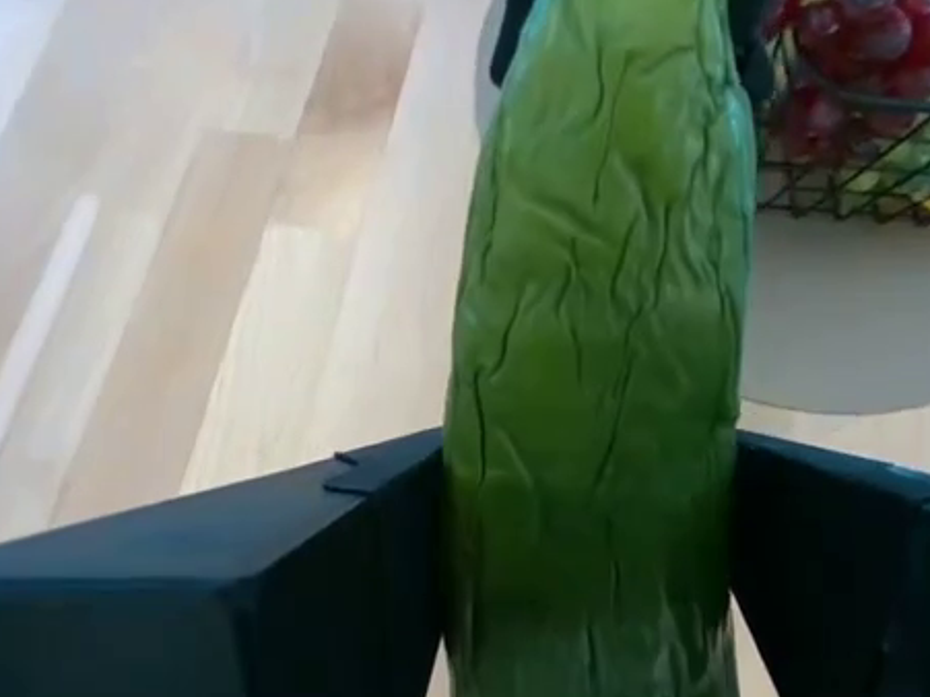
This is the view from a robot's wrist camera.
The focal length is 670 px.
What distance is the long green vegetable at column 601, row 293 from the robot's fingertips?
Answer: around 4.0 centimeters
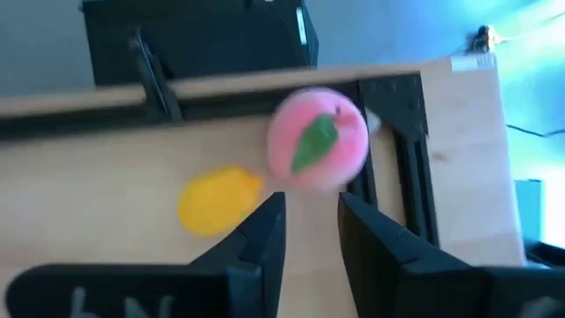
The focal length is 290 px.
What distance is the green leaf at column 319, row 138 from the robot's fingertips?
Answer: around 8.1 centimeters
